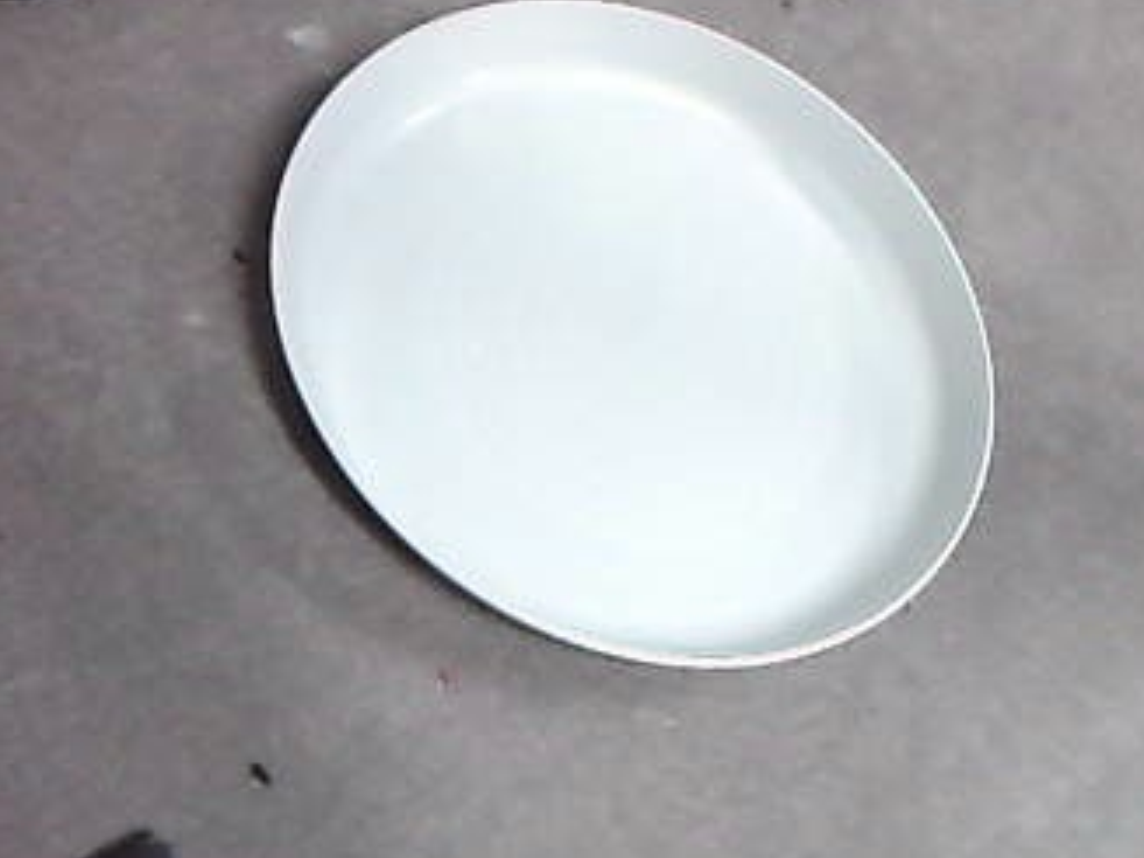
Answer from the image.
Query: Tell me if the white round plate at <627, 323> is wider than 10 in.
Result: no
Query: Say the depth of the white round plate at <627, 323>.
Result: ~40.5 cm
